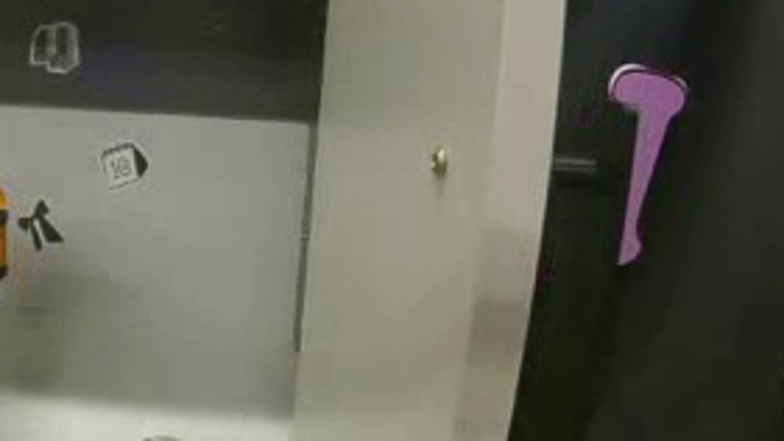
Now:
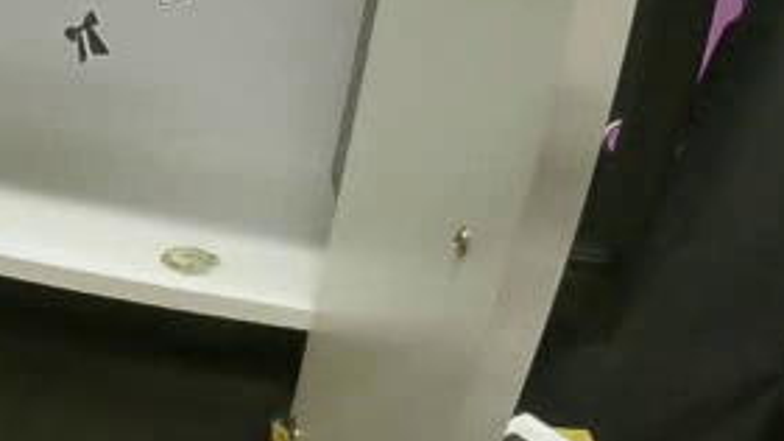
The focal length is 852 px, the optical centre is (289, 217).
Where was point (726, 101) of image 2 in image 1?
[681, 191]
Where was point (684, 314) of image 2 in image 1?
[667, 410]
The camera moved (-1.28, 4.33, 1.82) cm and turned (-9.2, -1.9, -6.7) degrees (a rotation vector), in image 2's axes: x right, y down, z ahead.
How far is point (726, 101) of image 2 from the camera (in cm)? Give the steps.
Same point in image 1: (681, 191)
Lens distortion: too large to triangulate
Depth by eye ~ 100.9 cm
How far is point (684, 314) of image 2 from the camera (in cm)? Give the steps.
Same point in image 1: (667, 410)
Lens distortion: too large to triangulate
Depth by eye ~ 111.9 cm
